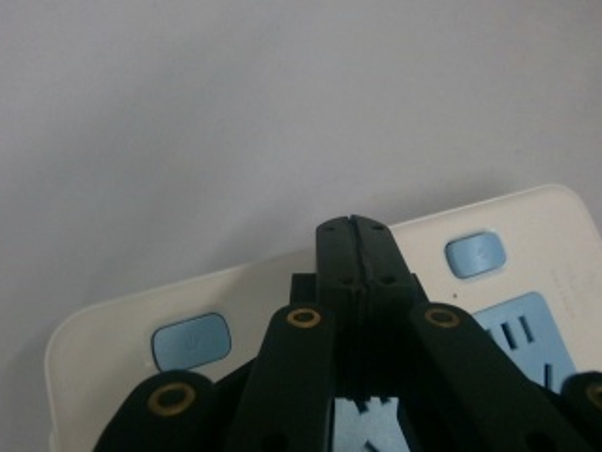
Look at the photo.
What's the depth to the point at [66, 322]?
A) 10 cm
B) 5 cm
C) 22 cm

A)

What's the camera's distance to the strip at [523, 213]?
A) 13 cm
B) 23 cm

A)

Where along the depth axis is the point at [136, 166], counting from the camera?
A) 10 cm
B) 14 cm

B)

what is distance of the point at [424, 339] to the camera
A) 2 cm
B) 6 cm
C) 3 cm
D) 1 cm

B)

